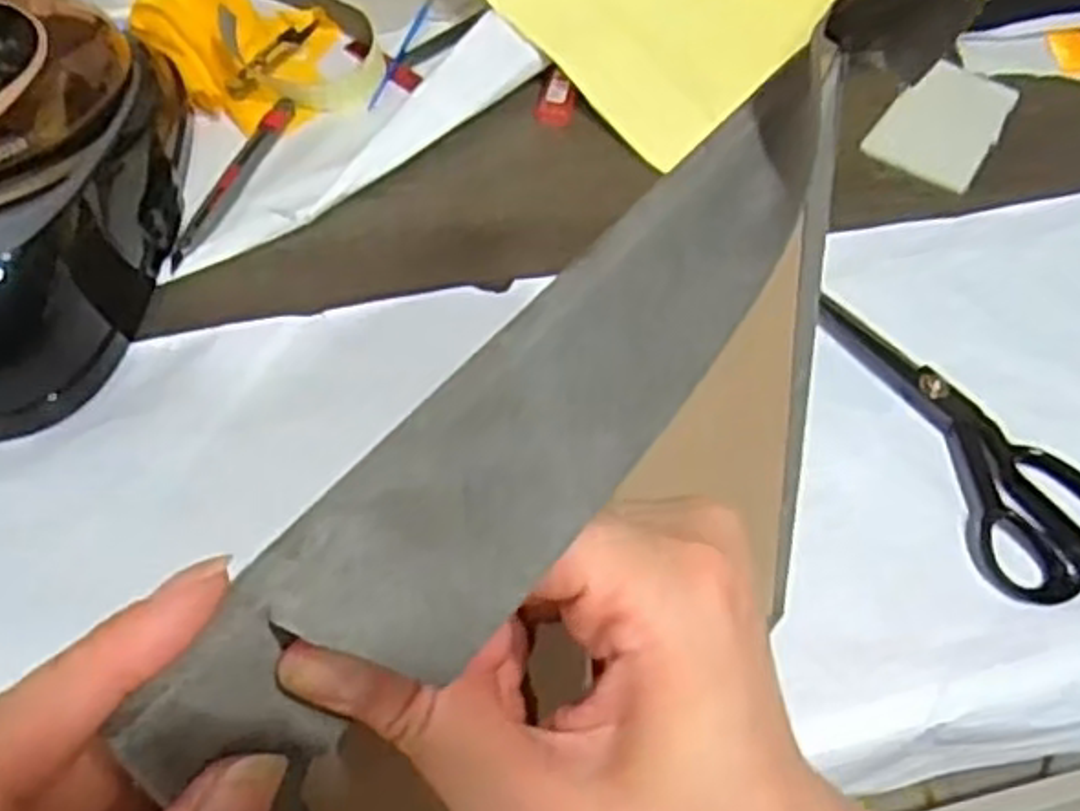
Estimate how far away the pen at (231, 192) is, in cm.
68.4
